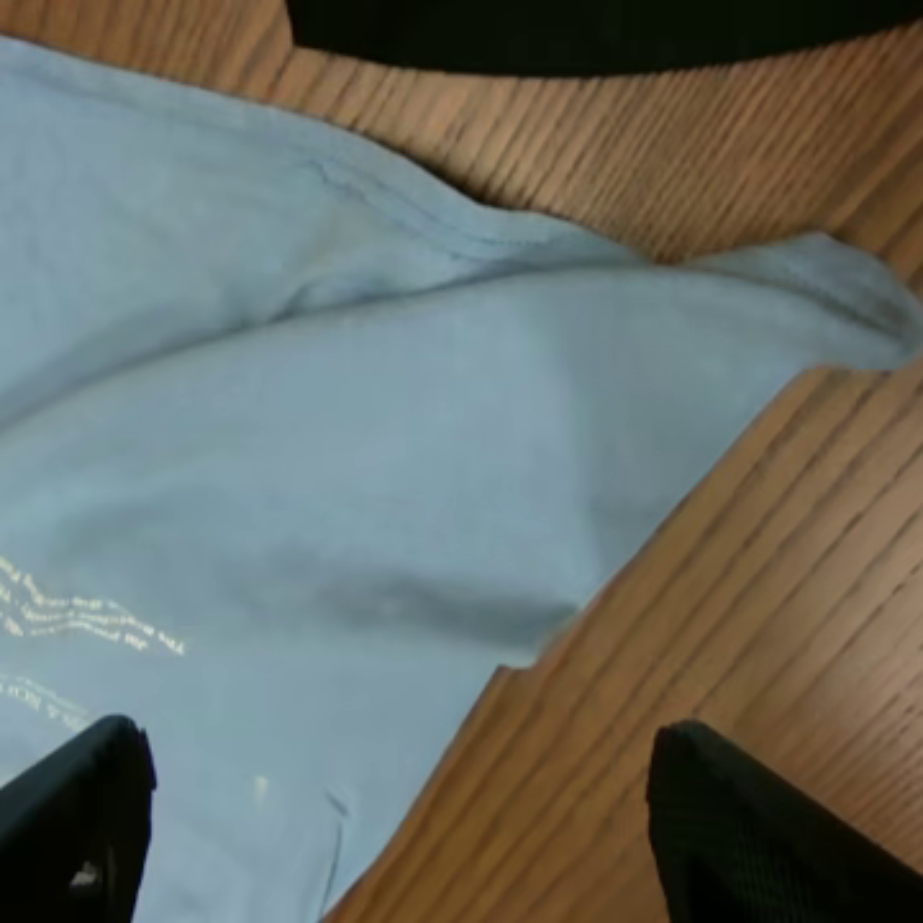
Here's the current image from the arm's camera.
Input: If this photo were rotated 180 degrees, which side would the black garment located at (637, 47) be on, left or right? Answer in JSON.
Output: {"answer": "left"}
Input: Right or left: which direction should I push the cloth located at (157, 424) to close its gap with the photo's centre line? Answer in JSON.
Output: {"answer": "right"}
